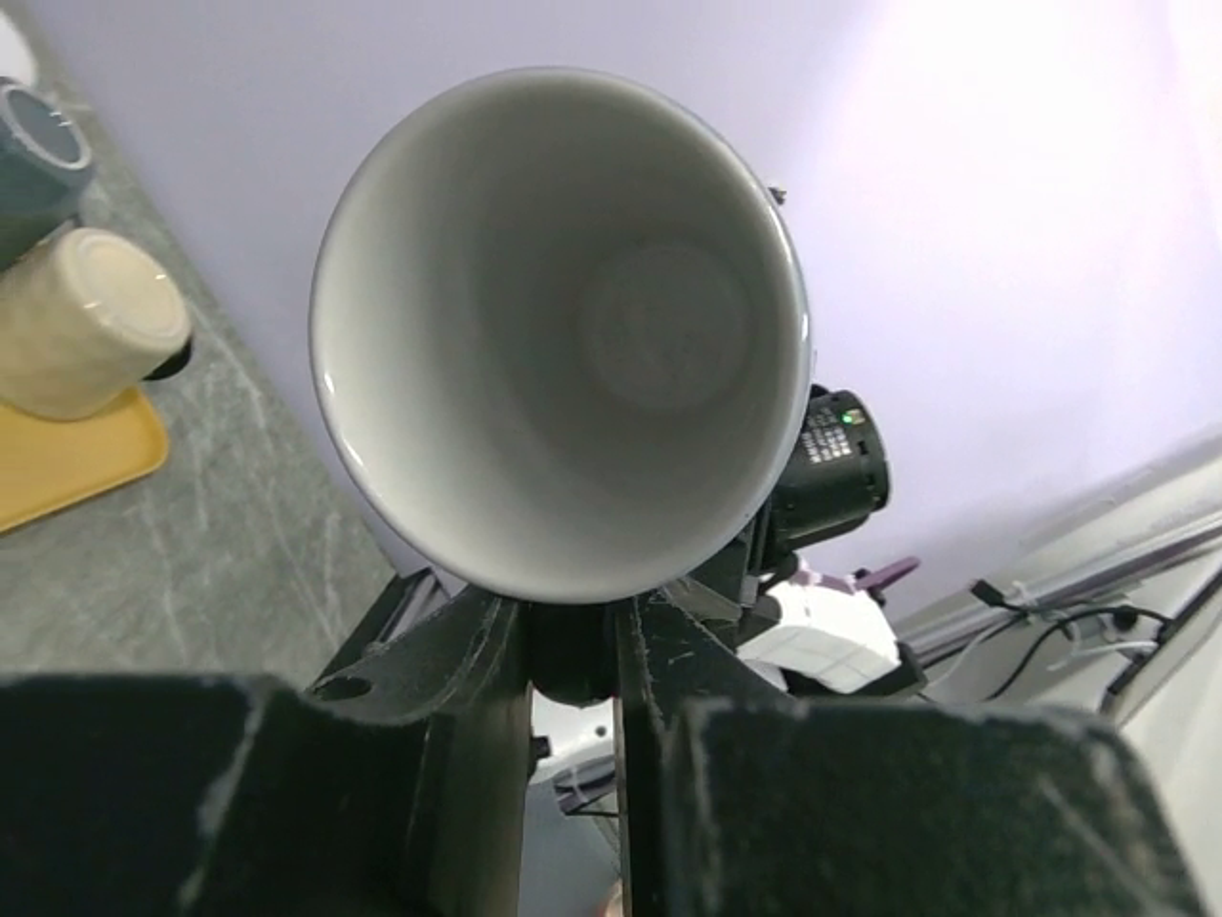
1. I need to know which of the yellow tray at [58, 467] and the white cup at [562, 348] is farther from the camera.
the yellow tray
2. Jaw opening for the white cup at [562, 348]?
roughly 67 mm
